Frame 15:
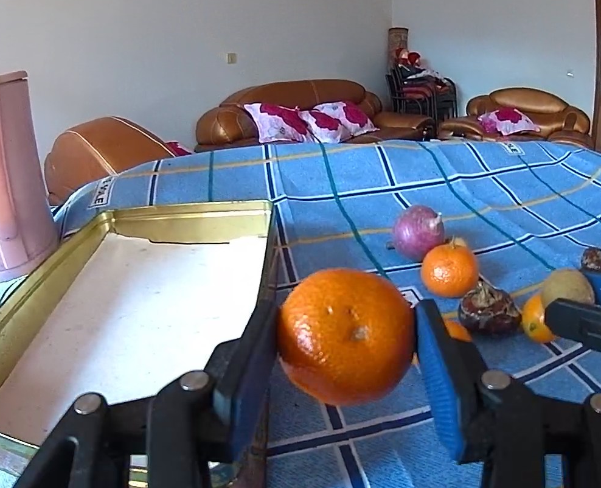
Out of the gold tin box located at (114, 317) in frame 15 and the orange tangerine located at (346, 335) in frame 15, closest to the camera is the orange tangerine.
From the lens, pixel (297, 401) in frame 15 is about 20.0 centimeters away.
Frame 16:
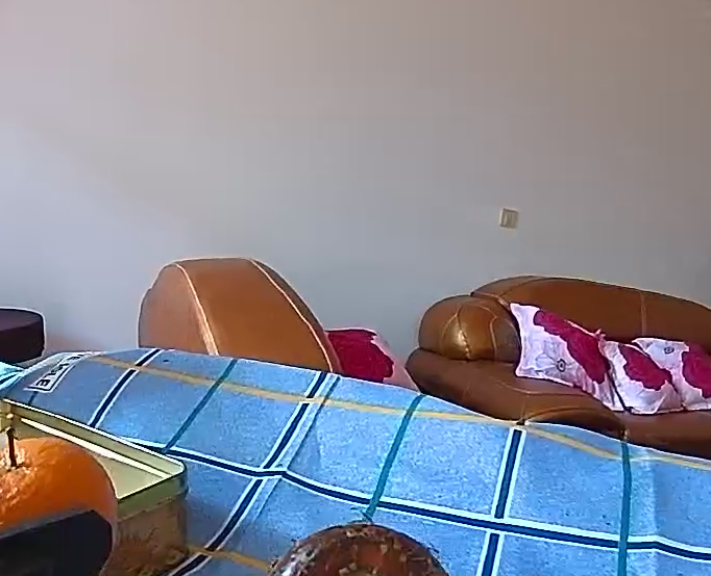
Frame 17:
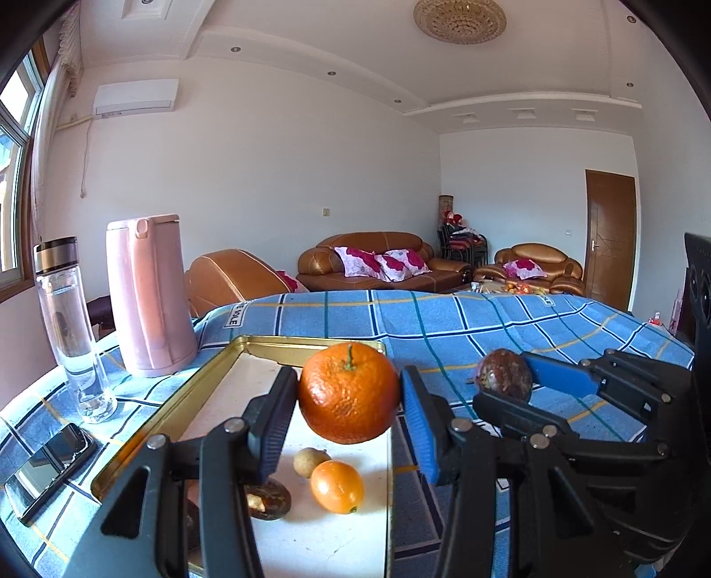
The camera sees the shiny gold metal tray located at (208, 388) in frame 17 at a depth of 26.4 centimeters.
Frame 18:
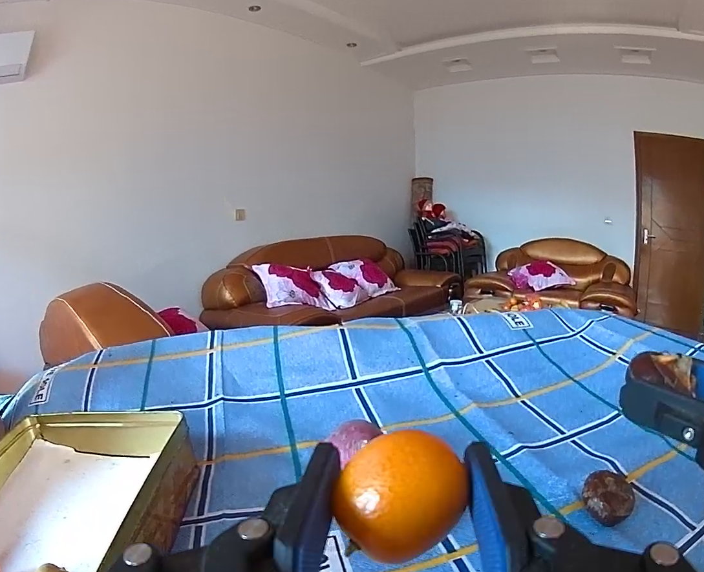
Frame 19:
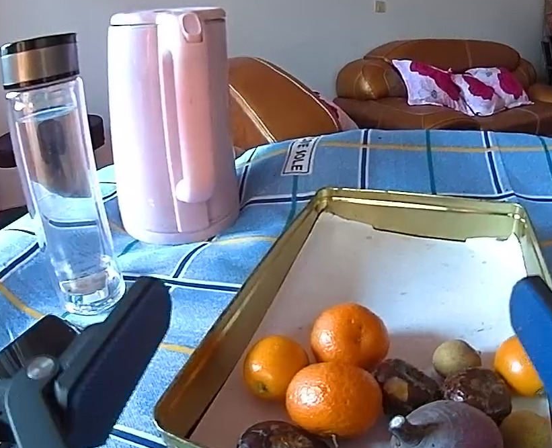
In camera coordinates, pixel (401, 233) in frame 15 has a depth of 31.7 centimeters.
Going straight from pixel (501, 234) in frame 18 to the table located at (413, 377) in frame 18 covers 408.6 centimeters.
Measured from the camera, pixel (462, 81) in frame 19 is 240.1 centimeters away.
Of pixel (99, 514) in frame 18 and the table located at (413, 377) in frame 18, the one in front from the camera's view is pixel (99, 514) in frame 18.
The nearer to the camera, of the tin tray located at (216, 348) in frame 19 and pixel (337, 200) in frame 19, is the tin tray located at (216, 348) in frame 19.
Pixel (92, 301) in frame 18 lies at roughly 119.6 centimeters from the camera.
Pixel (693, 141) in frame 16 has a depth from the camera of 333.1 centimeters.
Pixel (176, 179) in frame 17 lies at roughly 179.9 centimeters from the camera.
